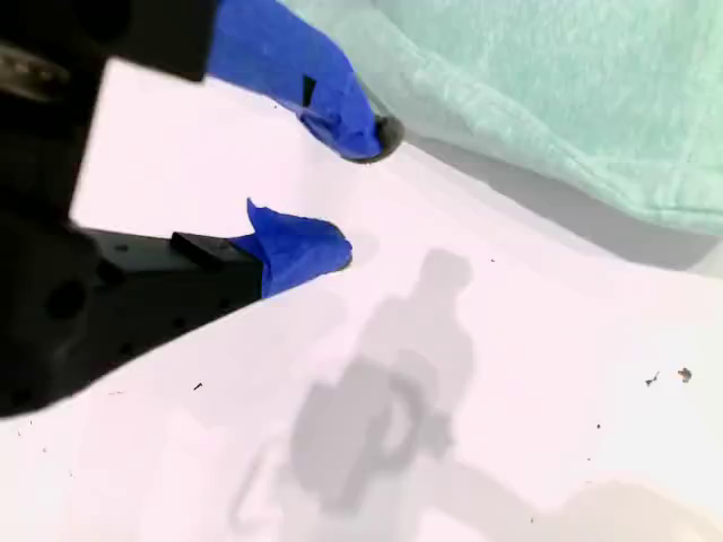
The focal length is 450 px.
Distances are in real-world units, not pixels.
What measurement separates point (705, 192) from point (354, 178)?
0.363 ft

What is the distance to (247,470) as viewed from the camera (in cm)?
16.5

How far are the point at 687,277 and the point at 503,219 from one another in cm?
5.1

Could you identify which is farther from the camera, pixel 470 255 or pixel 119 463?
pixel 119 463

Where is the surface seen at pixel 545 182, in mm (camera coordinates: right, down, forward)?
(55, -29, 136)

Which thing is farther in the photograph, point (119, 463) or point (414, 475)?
point (119, 463)

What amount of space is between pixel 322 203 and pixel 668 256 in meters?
0.117

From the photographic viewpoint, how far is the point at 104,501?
20.1 centimetres

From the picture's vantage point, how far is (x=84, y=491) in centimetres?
20.9

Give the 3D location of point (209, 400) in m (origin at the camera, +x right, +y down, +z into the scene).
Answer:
(-0.063, 0.050, 0.181)

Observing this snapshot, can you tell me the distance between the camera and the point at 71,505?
0.211m

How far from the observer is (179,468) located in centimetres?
18.2

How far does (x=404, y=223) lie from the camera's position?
157 mm

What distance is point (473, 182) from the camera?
0.148 meters

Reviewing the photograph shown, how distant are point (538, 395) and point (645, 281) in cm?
4.1

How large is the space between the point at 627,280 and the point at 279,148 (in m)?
0.147

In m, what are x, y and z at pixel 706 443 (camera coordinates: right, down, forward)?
(0.079, 0.039, 0.102)

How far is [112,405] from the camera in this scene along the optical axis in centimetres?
21.4

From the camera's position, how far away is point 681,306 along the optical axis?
11.1 cm

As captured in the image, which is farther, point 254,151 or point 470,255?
point 254,151

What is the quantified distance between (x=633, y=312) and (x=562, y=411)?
3.2 centimetres
